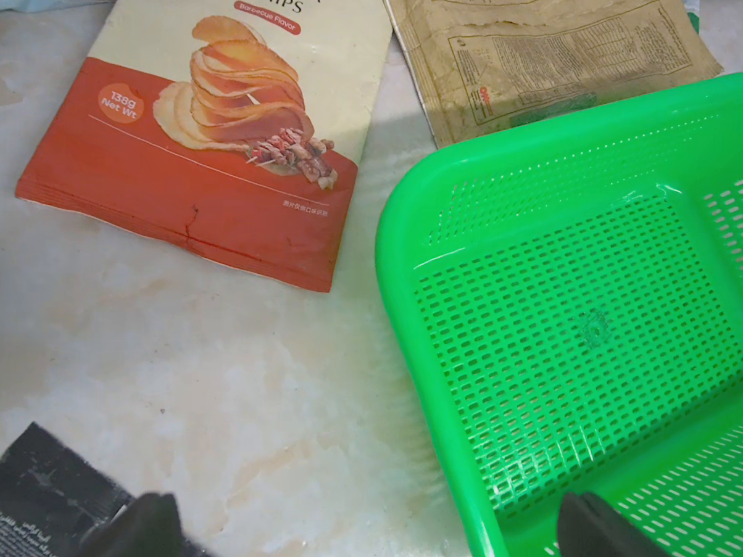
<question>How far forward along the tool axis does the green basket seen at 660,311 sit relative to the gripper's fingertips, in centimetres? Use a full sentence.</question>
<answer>For the fingertips to be even with the green basket seen at 660,311, the arm must advance 22.9 centimetres.</answer>
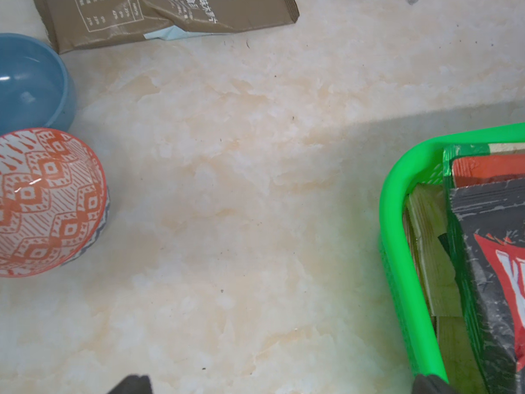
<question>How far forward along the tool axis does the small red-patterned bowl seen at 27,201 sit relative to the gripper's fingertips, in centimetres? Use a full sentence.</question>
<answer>For the fingertips to be even with the small red-patterned bowl seen at 27,201, the arm must advance 17.3 centimetres.</answer>
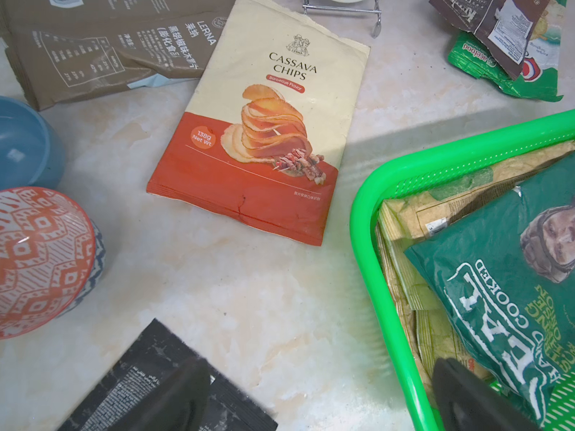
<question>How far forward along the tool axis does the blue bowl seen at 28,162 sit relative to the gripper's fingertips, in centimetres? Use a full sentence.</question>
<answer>For the fingertips to be even with the blue bowl seen at 28,162, the arm must advance 19.3 centimetres.</answer>
